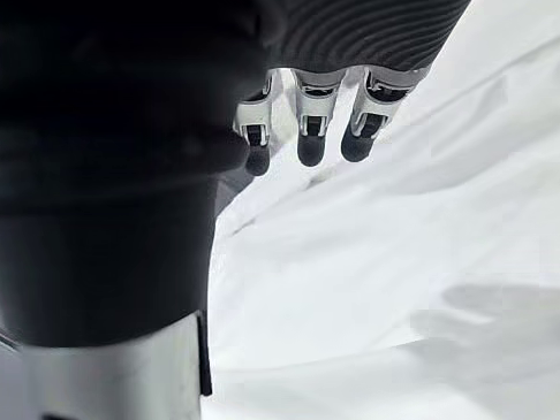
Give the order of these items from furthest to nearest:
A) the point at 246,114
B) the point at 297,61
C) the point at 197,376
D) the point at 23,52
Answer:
1. the point at 246,114
2. the point at 297,61
3. the point at 197,376
4. the point at 23,52

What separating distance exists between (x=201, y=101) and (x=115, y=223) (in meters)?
0.02

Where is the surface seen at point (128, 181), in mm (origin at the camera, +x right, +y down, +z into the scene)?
(-21, -4, 48)

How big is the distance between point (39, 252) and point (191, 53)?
0.04 metres

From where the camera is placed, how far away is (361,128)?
0.17 metres

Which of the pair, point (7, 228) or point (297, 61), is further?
point (297, 61)

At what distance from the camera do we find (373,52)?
0.10 metres

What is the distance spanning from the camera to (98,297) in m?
0.05

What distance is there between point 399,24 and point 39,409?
11.0 centimetres

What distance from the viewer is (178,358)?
2.34 inches

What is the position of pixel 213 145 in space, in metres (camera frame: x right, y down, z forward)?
(-0.011, -0.010, 0.058)

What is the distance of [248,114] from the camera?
0.14m

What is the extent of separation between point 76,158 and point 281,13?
0.05 metres

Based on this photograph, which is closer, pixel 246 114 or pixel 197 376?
pixel 197 376

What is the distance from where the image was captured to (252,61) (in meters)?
0.06

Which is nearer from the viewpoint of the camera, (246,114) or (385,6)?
(385,6)

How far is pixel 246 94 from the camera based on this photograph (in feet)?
0.22

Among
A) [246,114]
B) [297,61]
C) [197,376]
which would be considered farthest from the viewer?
[246,114]

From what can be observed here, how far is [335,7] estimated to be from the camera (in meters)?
0.08

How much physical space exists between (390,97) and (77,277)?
127mm

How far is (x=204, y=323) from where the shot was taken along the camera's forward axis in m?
0.07

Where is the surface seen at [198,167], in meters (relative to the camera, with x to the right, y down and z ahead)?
(-0.013, -0.007, 0.056)

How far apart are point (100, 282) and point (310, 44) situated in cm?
7.3
